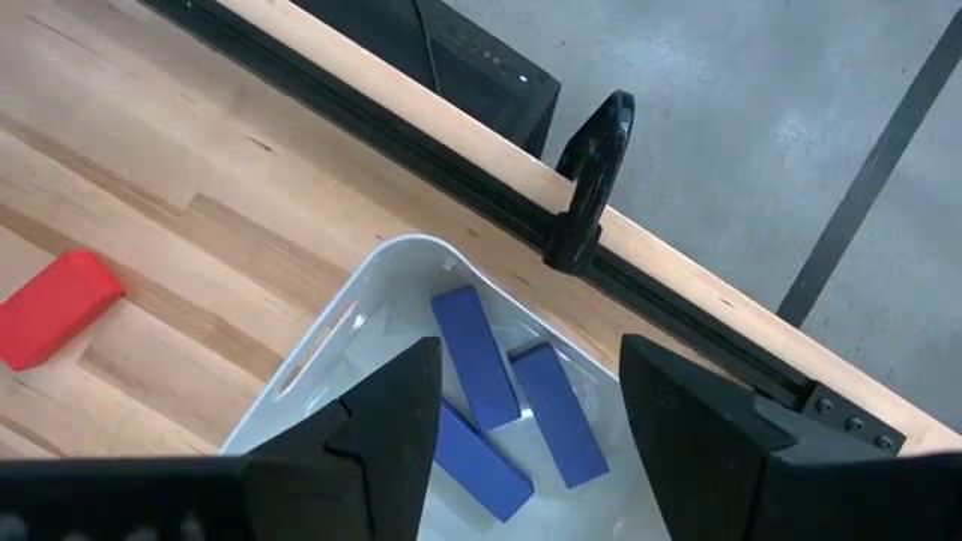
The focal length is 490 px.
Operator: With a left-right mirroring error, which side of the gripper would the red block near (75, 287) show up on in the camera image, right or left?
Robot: Right.
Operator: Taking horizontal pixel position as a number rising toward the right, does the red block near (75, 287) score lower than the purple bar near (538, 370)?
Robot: Yes.
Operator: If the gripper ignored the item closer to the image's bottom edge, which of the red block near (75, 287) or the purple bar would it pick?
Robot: The red block.
